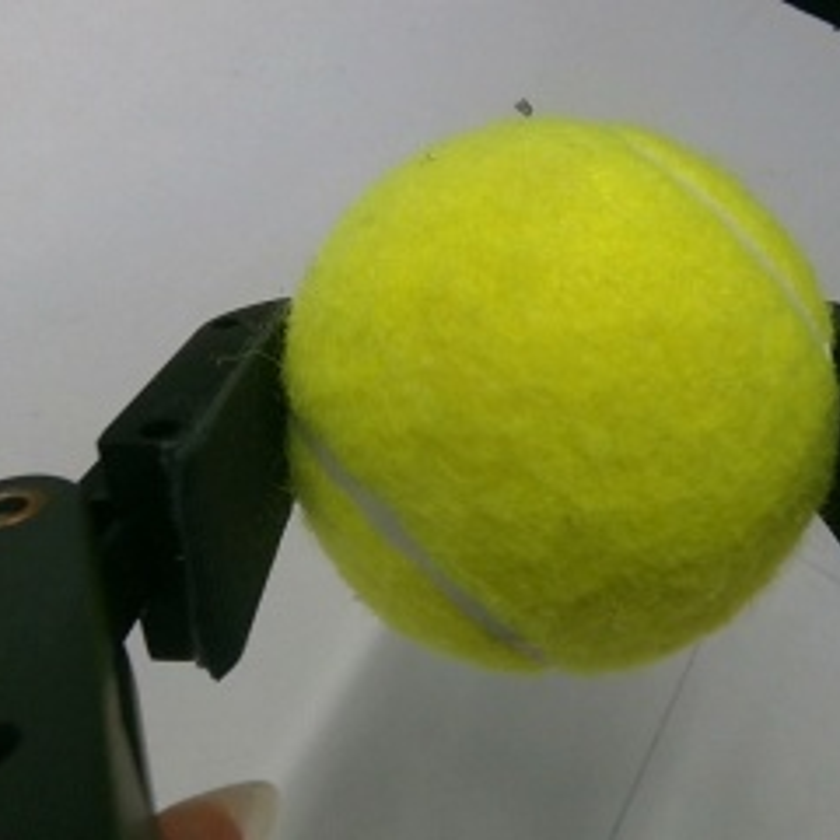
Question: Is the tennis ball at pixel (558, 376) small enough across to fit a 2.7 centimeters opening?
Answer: No

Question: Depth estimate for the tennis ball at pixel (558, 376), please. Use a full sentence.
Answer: Along the camera's viewing axis, the tennis ball at pixel (558, 376) is 7.7 centimeters out.

